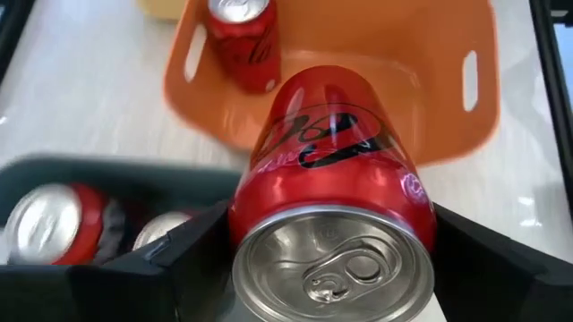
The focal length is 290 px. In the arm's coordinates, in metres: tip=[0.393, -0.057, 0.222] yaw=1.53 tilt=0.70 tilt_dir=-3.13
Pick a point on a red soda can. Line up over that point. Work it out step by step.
Red soda can: pixel (327, 153)
Spot straight below the gripper: (315, 214)
Error right in the picture ≈ 0.003 m
Error up in the picture ≈ 0.012 m
Picture right, in the arm's axes = (cos(yaw), sin(yaw)) = (cos(1.53), sin(1.53)) = (0.041, 0.999)
Picture up, in the arm's axes = (-sin(yaw), cos(yaw)) = (-0.999, 0.041)
Move = error right × picture right + error up × picture up = 0.003 × (0.041, 0.999) + 0.012 × (-0.999, 0.041) = (-0.012, 0.003) m
Target = tip + move = (0.393, -0.057) + (-0.012, 0.003) = (0.381, -0.054) m
Length of the move = √((-0.012)² + 0.003²) = 0.012 m
Lined up before moving (within 0.02 m)? 0.012 < 0.02, so yes
